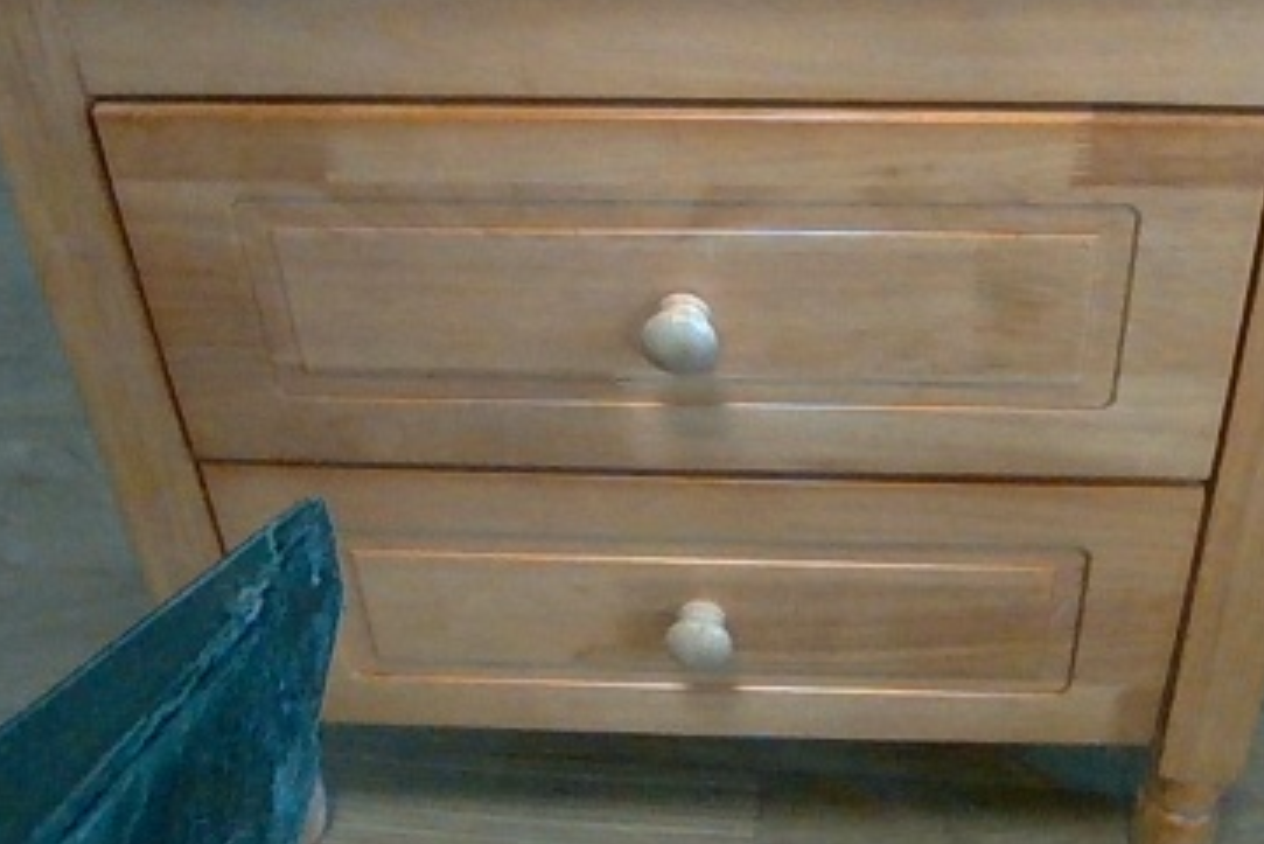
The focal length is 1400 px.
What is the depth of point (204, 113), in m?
0.44
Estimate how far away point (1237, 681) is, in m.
0.56
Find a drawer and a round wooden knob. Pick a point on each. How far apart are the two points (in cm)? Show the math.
Drawer: pixel (386, 285), depth: about 47.0 cm
Round wooden knob: pixel (681, 344), depth: about 45.3 cm
Difference in the image plane: about 10.2 cm
Depth difference = 47.0 - 45.3 = 1.7 cm
Straight-line distance = sqrt(difference in the image plane^2 + depth difference^2) = sqrt(10.2^2 + 1.7^2) = 10.3 cm
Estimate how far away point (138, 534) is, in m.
0.54
